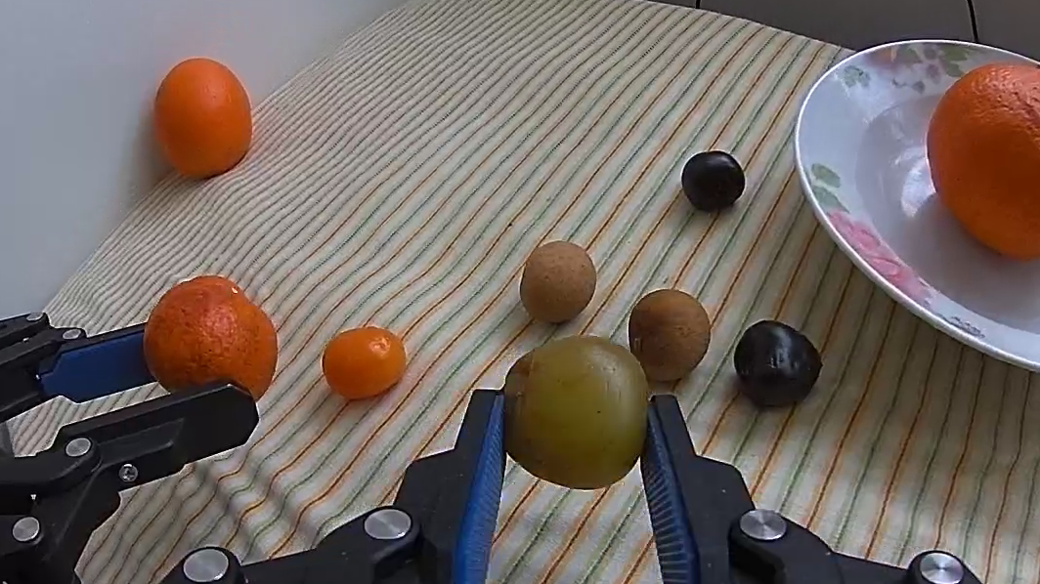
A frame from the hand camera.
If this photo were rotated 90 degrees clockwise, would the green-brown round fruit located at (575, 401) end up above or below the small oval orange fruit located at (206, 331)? Below
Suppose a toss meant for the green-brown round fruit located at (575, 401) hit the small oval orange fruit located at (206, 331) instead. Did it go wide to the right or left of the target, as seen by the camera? Left
